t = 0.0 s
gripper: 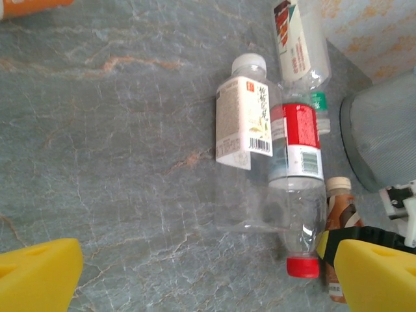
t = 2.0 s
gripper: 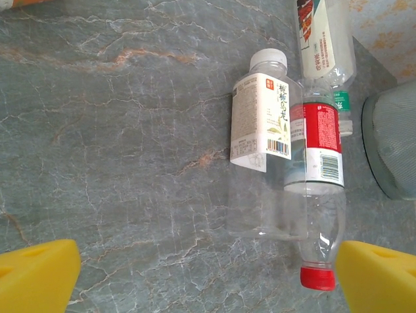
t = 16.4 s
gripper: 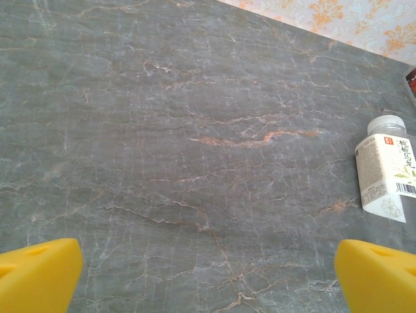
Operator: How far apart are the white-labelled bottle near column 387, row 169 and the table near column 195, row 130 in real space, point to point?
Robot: 21.2 centimetres
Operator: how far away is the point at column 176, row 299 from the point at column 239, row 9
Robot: 46.9 centimetres
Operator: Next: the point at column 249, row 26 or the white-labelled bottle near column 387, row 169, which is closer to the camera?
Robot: the white-labelled bottle near column 387, row 169
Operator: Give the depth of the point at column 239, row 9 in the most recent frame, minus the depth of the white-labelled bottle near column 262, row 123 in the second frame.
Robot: 23.2 centimetres
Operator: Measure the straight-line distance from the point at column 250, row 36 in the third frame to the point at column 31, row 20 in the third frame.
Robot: 32.4 centimetres
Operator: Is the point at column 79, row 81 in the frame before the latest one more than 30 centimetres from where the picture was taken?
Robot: no
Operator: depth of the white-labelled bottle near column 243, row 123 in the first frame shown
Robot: 24.3 centimetres
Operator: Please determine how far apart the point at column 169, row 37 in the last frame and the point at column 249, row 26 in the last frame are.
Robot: 14.9 centimetres
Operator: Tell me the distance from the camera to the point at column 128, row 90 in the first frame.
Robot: 22.8 centimetres
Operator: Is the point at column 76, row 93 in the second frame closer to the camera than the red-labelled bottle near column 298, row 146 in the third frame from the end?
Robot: yes
